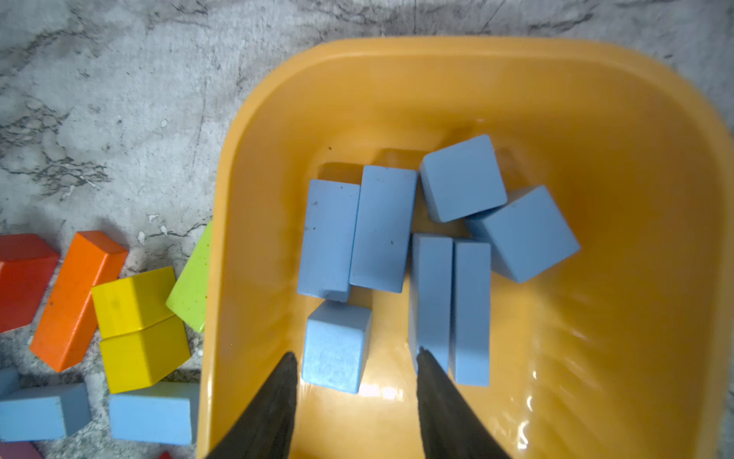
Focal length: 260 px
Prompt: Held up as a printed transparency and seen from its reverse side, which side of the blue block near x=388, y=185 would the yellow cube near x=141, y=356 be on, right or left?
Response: right

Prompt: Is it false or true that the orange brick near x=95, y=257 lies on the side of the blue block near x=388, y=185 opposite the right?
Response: true

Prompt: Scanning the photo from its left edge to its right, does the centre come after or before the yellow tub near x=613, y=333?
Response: before

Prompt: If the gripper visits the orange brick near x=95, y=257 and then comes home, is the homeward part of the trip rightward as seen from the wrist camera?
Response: yes

